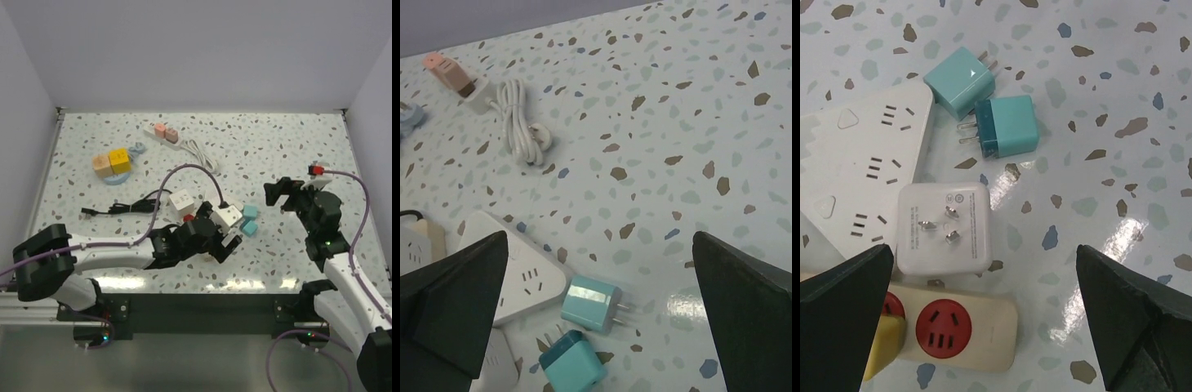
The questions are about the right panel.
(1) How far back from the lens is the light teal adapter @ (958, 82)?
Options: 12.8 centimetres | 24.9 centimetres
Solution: 24.9 centimetres
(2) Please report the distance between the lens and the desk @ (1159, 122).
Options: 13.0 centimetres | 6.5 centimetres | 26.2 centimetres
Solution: 26.2 centimetres
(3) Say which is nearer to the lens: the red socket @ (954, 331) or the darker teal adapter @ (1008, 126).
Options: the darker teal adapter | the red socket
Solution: the red socket
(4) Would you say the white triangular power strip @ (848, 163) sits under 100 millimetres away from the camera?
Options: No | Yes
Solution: No
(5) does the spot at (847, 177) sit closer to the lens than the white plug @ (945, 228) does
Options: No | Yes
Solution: No
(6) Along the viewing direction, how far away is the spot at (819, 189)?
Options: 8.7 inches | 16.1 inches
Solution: 8.7 inches
